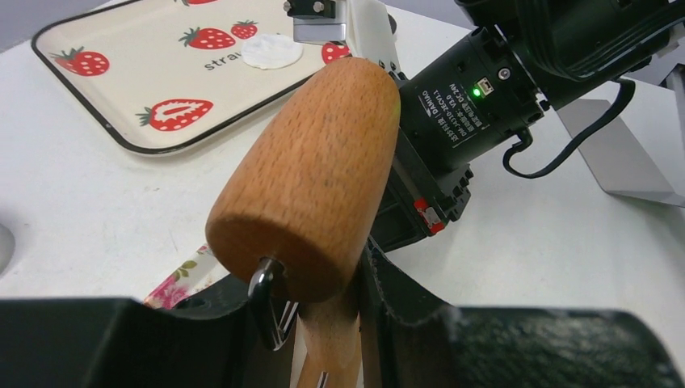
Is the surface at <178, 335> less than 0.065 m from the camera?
yes
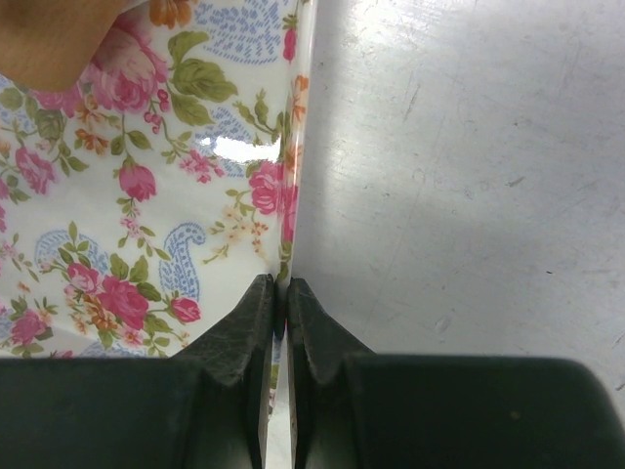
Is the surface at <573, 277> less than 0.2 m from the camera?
yes
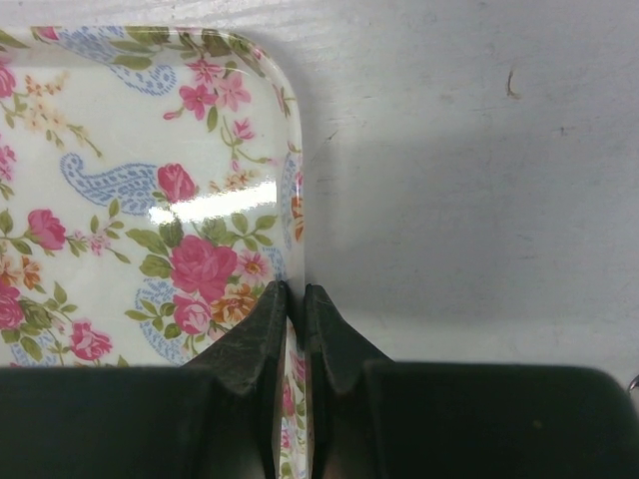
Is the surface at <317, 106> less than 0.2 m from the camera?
yes
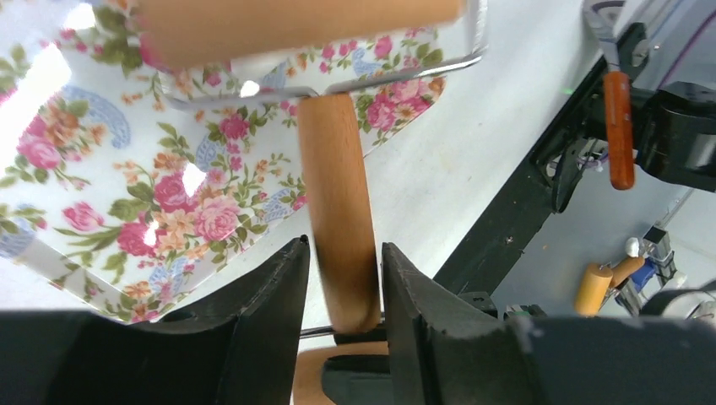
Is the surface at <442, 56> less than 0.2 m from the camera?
no
